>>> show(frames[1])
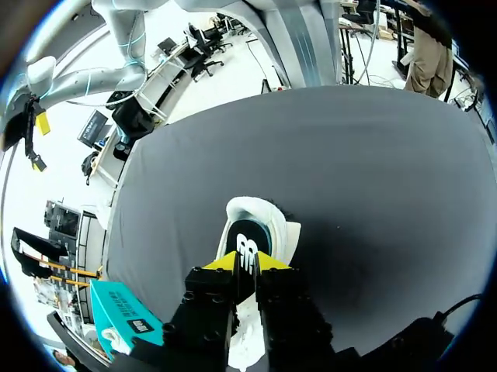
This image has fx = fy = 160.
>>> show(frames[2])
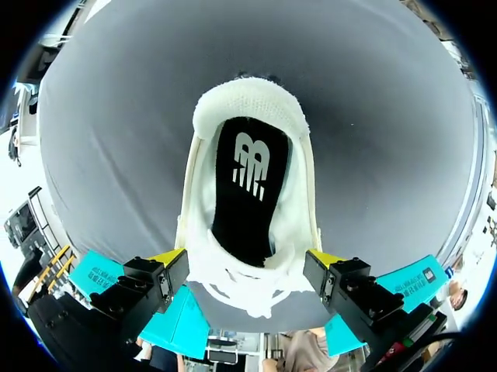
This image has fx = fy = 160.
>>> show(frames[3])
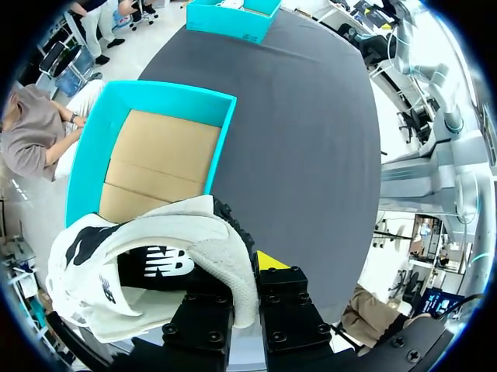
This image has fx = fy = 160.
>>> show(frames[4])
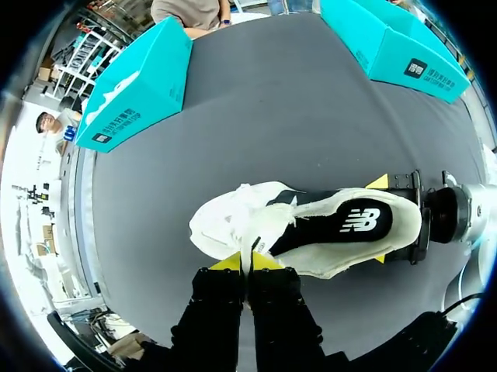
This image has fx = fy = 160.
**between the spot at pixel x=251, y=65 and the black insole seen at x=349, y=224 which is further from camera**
Between the spot at pixel x=251, y=65 and the black insole seen at x=349, y=224, the greater distance from the camera belongs to the spot at pixel x=251, y=65.

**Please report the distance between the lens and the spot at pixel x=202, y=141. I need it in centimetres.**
The camera is separated from the spot at pixel x=202, y=141 by 28.2cm.

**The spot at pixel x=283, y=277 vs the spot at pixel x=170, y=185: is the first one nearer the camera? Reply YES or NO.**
YES

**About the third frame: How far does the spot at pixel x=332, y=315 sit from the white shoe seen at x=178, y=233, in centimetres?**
The actual distance between the white shoe seen at x=178, y=233 and the spot at pixel x=332, y=315 is close to 75.8cm.

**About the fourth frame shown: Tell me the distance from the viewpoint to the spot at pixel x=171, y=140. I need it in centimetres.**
The depth of the spot at pixel x=171, y=140 is 30.5cm.

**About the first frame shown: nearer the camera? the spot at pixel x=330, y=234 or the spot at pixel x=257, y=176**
Checking the spot at pixel x=330, y=234 against the spot at pixel x=257, y=176, the one with less depth is the spot at pixel x=330, y=234.

